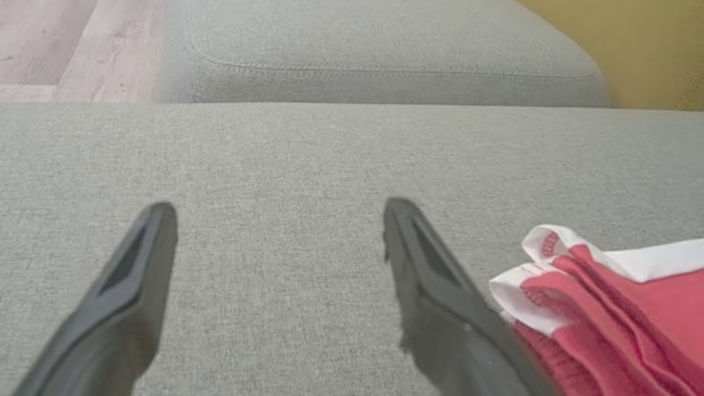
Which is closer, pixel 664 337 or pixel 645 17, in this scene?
pixel 664 337

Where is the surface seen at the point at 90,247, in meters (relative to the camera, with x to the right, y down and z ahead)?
(-0.132, 0.026, 0.254)

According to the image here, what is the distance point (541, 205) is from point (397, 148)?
0.100 metres

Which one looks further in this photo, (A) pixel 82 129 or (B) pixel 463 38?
(B) pixel 463 38

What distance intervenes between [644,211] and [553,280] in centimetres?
19.4

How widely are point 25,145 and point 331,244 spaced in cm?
21.8

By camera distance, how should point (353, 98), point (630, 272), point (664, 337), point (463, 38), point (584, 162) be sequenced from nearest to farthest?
point (664, 337)
point (630, 272)
point (584, 162)
point (353, 98)
point (463, 38)

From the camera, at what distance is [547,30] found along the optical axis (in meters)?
0.756

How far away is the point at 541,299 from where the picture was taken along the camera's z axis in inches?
7.34

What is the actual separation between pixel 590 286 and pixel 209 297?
0.154 metres

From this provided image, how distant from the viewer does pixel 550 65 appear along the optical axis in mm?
688

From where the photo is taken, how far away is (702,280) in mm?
234

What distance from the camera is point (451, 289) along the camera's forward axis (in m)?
0.084

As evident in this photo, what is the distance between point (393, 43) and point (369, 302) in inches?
17.57

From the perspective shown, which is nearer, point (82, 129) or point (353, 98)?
point (82, 129)

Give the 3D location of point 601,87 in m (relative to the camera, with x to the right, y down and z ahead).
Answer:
(0.319, -0.144, 0.723)

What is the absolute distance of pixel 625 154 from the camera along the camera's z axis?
0.416 meters

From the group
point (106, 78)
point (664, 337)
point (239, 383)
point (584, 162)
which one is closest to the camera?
point (664, 337)

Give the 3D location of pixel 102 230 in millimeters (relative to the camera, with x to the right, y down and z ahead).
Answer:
(-130, 17, 264)

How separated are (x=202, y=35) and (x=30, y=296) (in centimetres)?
45.1

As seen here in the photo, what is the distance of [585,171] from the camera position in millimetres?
382

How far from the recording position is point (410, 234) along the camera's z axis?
96 mm

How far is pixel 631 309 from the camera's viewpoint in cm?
18.8
